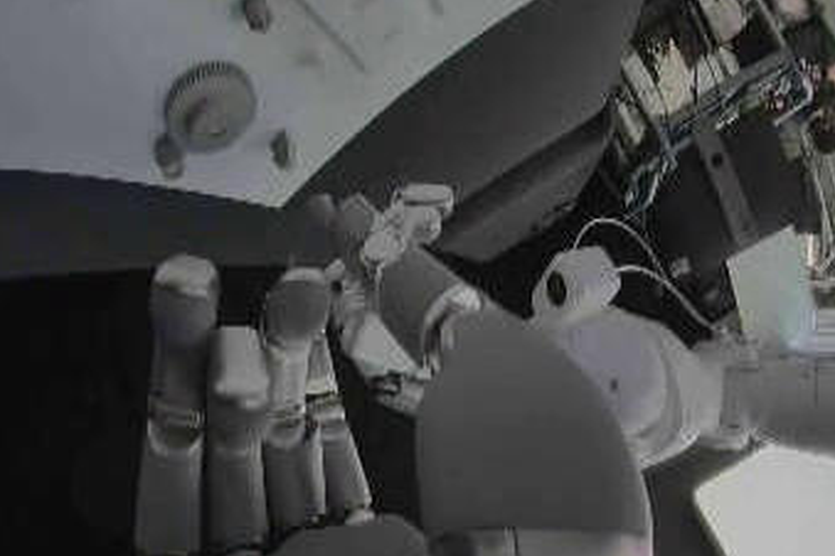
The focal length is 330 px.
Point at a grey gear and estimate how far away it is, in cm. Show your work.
Pixel: (205, 107)
Opposite edges: (210, 62), (210, 153)
Apparent span = 153 - 62 = 91 px
Actual span ~ 4.9 cm
Distance from the camera = focal length * actual span / apparent span = 330 * 4.9 / 91 = 17.8 cm
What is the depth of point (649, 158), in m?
0.84
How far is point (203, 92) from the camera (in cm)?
15.9
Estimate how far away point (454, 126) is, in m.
0.38
